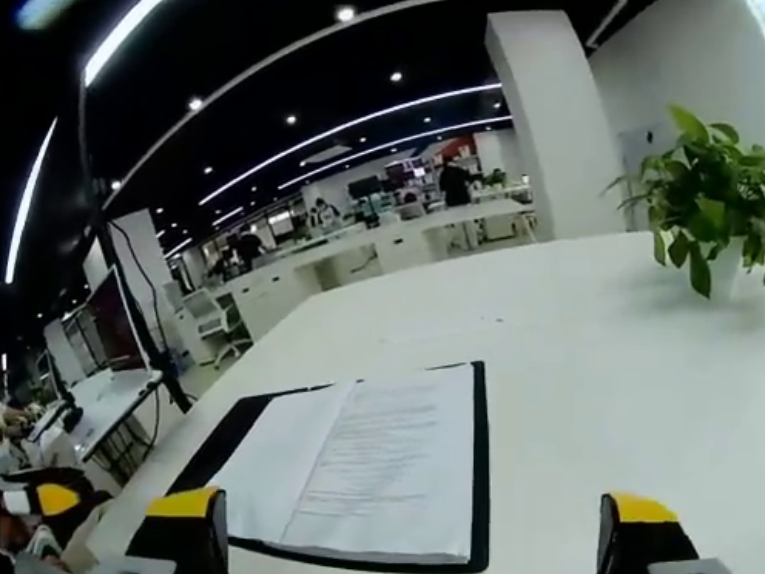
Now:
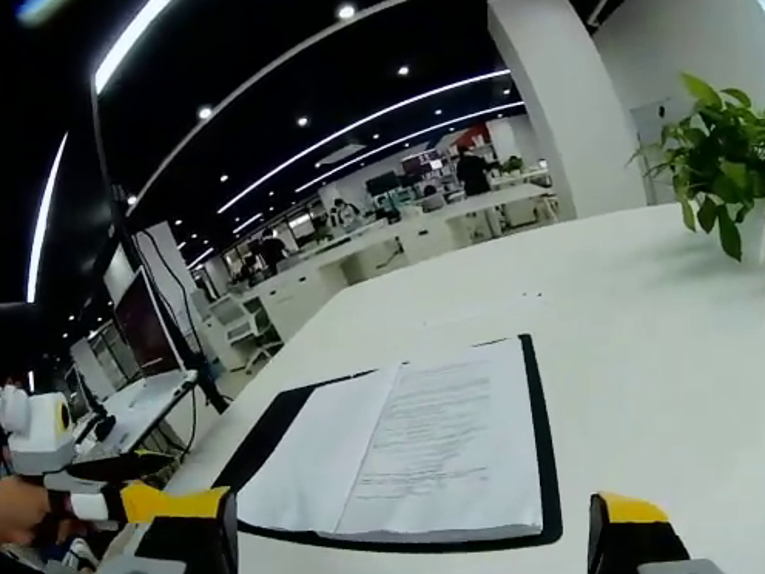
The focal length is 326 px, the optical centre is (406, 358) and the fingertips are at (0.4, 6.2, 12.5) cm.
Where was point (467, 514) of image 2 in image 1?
[400, 538]
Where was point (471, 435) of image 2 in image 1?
[413, 462]
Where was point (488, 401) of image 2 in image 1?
[433, 428]
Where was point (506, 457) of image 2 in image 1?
[443, 486]
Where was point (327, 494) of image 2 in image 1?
[274, 506]
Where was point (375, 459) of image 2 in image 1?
[321, 476]
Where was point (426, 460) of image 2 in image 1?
[368, 482]
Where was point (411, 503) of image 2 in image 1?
[350, 523]
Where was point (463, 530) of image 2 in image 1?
[395, 553]
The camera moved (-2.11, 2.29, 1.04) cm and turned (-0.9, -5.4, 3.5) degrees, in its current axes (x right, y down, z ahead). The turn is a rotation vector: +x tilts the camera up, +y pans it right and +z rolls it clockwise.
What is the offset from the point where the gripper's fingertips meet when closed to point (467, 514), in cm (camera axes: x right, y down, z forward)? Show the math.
In image 1: (400, 538)
Lens distortion: too large to triangulate
Depth ≈ 23.8 cm
Right of the camera ≈ 4.9 cm
Down from the camera ≈ 12.5 cm
Offset = (right, down, depth) - fingertips = (4.9, 12.5, 23.8) - (0.4, 6.2, 12.5) = (4.5, 6.3, 11.3) cm
Would the fingertips close on that exact spot? no
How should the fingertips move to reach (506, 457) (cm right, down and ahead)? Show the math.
In image 1: (443, 486)
Lens distortion: too large to triangulate
Depth ≈ 27.4 cm
Right of the camera ≈ 9.0 cm
Down from the camera ≈ 8.9 cm
Offset = (right, down, depth) - fingertips = (9.0, 8.9, 27.4) - (0.4, 6.2, 12.5) = (8.6, 2.7, 14.9) cm
Would the fingertips close on that exact spot? no
